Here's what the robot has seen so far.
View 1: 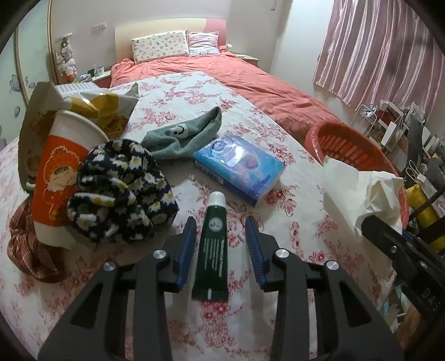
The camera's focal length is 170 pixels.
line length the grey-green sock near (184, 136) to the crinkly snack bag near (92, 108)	9.6 cm.
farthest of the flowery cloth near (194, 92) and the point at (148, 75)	The point at (148, 75).
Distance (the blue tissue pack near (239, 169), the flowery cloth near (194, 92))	22.4 cm.
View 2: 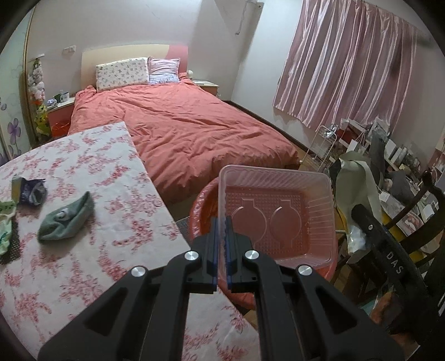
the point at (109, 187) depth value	23.4 cm.
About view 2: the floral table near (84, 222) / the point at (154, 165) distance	51.0 cm.
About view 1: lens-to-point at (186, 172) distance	16.1 cm.
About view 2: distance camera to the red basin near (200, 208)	25.9 cm.
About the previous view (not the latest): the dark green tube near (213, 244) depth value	9.9 cm.
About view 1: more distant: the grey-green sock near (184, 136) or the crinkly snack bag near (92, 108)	The grey-green sock.
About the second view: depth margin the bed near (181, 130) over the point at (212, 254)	86.8 cm.
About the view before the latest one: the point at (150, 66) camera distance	129.3 cm.
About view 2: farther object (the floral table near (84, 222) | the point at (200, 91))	The point at (200, 91).
